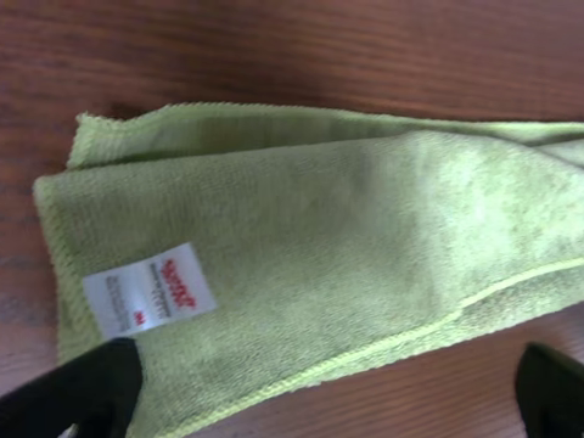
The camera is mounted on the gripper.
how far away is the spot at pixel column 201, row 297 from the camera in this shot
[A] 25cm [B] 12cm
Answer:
[B] 12cm
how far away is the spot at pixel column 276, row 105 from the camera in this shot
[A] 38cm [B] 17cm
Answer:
[B] 17cm
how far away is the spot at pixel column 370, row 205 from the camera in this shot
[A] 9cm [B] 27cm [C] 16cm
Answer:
[C] 16cm
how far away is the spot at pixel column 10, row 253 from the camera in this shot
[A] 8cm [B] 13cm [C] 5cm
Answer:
[B] 13cm
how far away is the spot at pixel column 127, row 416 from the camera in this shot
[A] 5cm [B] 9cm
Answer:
[B] 9cm
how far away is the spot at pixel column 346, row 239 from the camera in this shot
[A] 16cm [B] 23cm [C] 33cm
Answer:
[A] 16cm
